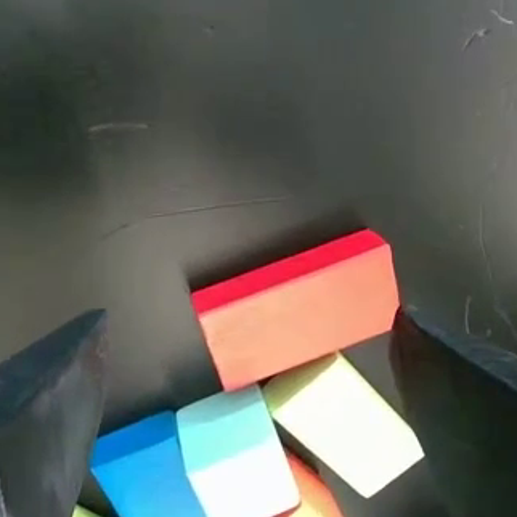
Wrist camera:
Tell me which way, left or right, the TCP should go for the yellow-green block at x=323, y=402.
right
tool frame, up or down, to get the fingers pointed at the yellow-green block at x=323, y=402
down
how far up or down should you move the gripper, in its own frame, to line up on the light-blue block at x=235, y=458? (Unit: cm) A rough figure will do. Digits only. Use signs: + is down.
6
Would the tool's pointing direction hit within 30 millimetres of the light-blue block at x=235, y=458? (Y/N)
N
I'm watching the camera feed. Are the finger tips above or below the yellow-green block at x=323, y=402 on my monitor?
above
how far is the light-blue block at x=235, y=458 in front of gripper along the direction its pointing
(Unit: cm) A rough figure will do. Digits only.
3
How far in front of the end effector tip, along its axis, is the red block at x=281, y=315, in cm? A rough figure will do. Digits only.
4
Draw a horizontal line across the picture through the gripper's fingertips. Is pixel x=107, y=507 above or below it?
below
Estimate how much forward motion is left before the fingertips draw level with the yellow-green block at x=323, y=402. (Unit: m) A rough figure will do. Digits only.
0.05
